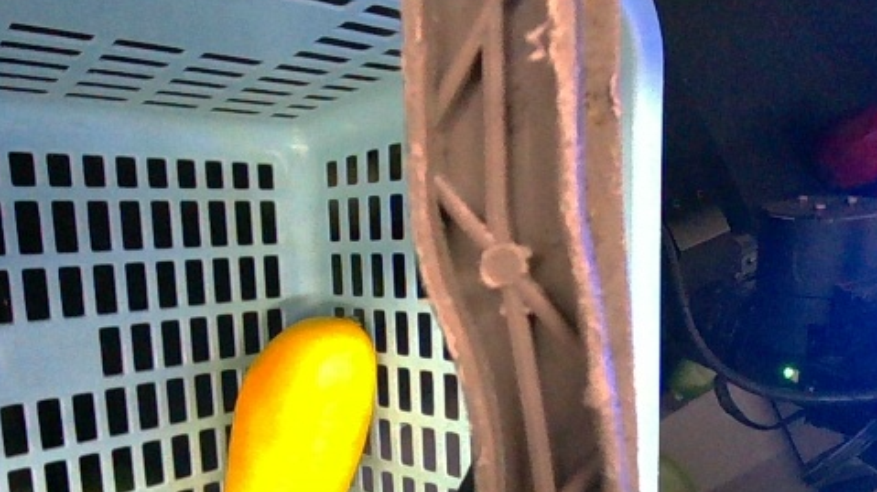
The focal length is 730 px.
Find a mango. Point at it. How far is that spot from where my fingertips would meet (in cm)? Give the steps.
Where the fingertips would meet: pixel (517, 491), depth ≈ 10.2 cm
Mango: pixel (299, 436), depth ≈ 32.0 cm
Forward = object depth − fingertip depth = 32.0 − 10.2 = 21.8 cm
Right of the fingertips ≈ -7.6 cm
Down from the fingertips ≈ 2.2 cm
Distance = √(forward² + right² + down²) = √(21.8² + (-7.6)² + 2.2²) = 23.2 cm
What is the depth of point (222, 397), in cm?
34.0
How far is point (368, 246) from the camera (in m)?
0.332
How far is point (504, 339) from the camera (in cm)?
7.2
